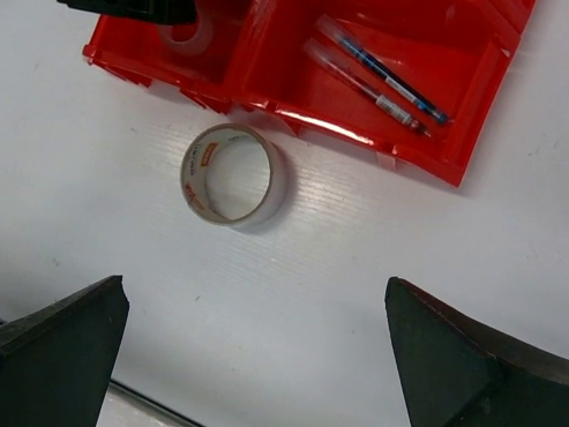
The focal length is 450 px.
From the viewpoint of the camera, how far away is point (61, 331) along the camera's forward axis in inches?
4.03

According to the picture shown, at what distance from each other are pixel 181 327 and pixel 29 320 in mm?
335

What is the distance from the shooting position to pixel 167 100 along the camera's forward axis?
44.0 cm

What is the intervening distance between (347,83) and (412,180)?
0.327ft

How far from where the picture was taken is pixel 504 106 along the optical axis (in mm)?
367

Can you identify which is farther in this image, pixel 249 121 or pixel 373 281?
pixel 249 121

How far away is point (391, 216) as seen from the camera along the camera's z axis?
0.383 metres

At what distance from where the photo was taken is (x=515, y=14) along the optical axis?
328 millimetres

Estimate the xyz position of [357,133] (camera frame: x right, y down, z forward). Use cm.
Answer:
(5.0, -5.5, 31.7)

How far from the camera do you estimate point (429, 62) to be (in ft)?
1.249

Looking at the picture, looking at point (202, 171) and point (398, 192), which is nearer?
point (398, 192)

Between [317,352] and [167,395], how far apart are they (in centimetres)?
15.4

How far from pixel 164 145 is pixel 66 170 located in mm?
115

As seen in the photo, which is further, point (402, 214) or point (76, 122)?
point (76, 122)

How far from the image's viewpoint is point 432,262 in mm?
373

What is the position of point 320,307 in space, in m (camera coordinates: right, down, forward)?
(0.031, 0.082, 0.393)

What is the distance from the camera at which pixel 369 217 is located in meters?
0.387

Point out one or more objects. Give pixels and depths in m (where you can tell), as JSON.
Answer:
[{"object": "silvery-grey tape ring", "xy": [234, 172]}, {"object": "pens", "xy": [383, 70], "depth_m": 0.383}, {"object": "table", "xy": [470, 244], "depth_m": 0.367}]
